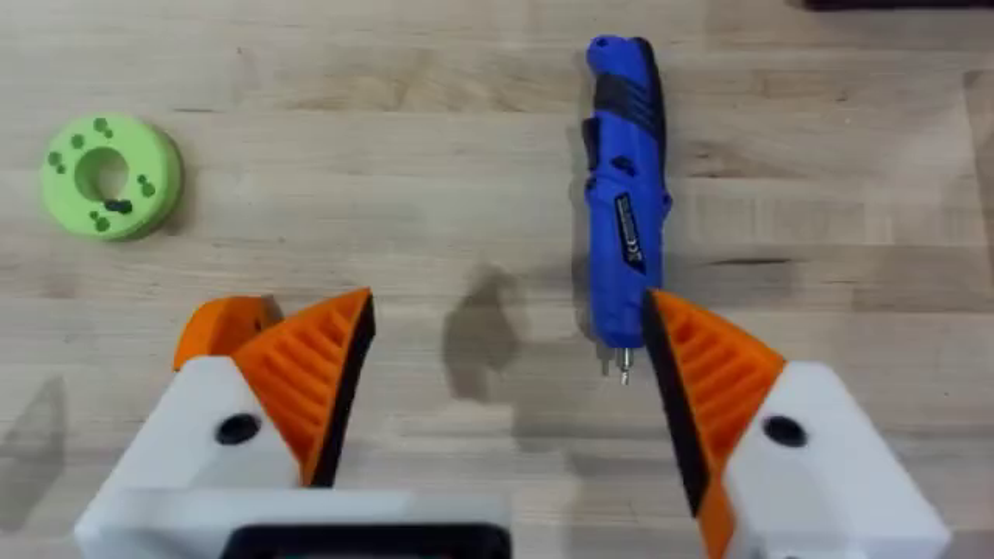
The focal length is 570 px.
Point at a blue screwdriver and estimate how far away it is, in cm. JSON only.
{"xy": [626, 194], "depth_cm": 35.7}
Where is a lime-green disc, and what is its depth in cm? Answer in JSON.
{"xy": [101, 137], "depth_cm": 39.0}
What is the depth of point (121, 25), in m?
0.415
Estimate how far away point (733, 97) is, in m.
0.400
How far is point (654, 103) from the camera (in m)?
0.367
